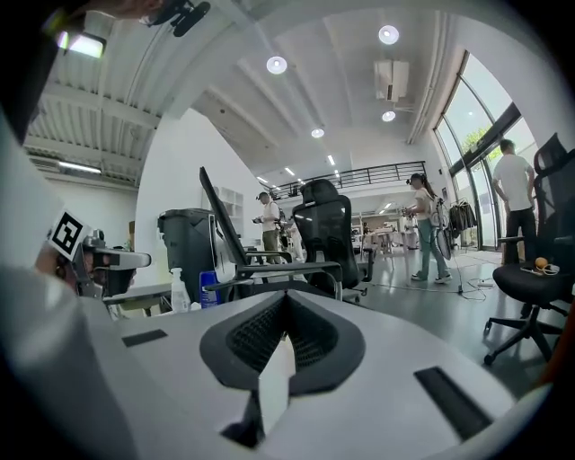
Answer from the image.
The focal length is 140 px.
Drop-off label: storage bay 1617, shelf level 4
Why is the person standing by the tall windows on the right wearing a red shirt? The shirt of the person by the windows is white, not red.
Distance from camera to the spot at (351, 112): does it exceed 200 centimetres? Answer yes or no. Yes
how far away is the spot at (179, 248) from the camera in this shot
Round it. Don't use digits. One hundred five centimetres
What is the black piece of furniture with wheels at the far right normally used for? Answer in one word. Sitting
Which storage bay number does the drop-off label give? Storage bay 1617
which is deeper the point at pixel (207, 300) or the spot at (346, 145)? The spot at (346, 145)
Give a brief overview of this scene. This is a wide, fisheye view of a bright, high-ceilinged workspace with white walls and round ceiling lights. Black office chairs stand around the room, and several people are standing further back and near the tall windows on the right. A light-coloured surface and a black, ridged gripper part fill the foreground.
